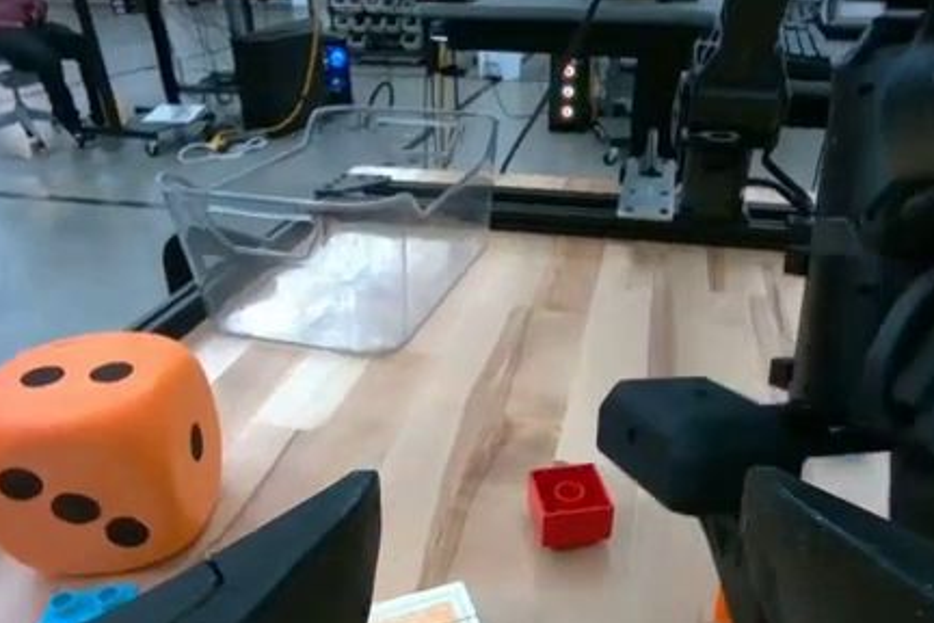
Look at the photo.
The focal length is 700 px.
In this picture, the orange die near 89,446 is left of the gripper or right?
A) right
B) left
B) left
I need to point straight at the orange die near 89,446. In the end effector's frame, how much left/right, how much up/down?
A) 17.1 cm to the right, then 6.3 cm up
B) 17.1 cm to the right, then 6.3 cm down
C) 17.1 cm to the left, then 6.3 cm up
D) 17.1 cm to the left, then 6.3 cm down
D) 17.1 cm to the left, then 6.3 cm down
